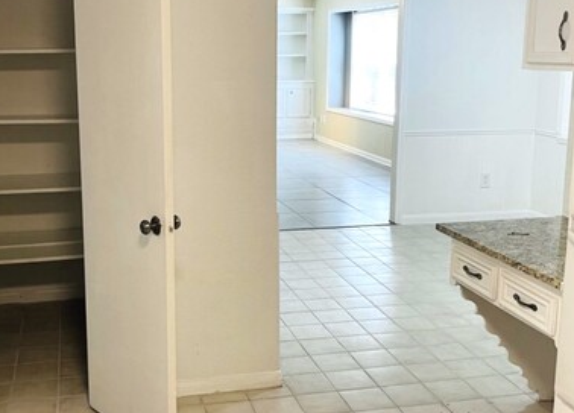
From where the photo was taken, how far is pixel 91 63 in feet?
8.64

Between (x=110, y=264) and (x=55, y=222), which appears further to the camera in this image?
(x=55, y=222)

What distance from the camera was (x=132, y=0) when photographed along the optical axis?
238cm

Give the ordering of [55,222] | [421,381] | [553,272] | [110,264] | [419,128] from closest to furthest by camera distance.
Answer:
1. [553,272]
2. [110,264]
3. [421,381]
4. [55,222]
5. [419,128]

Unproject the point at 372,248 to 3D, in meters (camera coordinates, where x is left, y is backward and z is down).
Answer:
(-0.63, -5.51, 0.31)

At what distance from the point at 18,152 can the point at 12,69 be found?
47 centimetres

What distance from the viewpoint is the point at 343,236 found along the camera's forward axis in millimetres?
5890

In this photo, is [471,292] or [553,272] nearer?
[553,272]

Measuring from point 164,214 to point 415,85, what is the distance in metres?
3.98

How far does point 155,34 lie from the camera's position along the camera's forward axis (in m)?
2.29

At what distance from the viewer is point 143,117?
241 cm

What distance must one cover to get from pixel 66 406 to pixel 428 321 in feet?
6.58

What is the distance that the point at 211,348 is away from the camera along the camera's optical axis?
3.12 m

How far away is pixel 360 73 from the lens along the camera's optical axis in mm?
10263

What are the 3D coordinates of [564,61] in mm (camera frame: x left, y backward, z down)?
(-987, -2668, -519)

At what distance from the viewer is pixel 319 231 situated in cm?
605

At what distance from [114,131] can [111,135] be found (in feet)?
0.10

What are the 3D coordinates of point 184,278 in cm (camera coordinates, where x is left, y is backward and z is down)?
(43, -303, 30)

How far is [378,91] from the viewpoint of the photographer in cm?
976

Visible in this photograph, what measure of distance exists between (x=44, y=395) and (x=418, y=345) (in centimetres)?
180

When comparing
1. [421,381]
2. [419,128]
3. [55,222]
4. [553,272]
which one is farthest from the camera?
[419,128]

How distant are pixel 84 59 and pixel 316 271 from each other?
265 centimetres

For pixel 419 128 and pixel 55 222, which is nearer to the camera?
pixel 55 222
